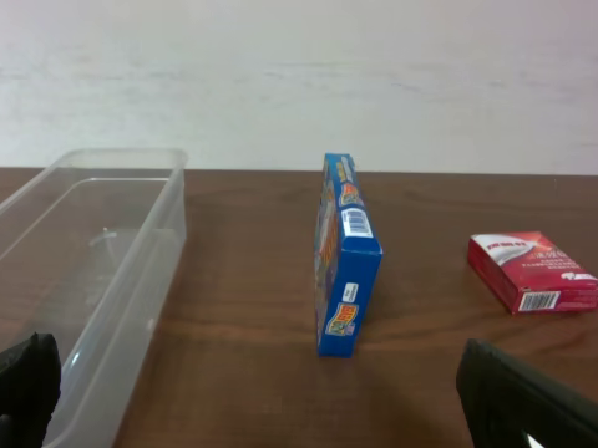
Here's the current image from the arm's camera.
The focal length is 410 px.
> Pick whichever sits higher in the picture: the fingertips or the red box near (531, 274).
the red box near (531, 274)
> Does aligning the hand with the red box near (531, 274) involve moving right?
yes
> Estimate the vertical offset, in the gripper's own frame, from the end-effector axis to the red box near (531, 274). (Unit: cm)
11.0 cm down
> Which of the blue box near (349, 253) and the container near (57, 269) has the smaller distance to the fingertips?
the blue box
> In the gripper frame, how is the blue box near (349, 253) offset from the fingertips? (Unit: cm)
5.8 cm to the right / 5.5 cm down / 15.7 cm forward
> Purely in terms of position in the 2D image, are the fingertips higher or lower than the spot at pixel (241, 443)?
higher
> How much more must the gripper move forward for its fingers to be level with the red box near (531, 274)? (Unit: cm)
22.0 cm
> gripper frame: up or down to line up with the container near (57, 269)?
down
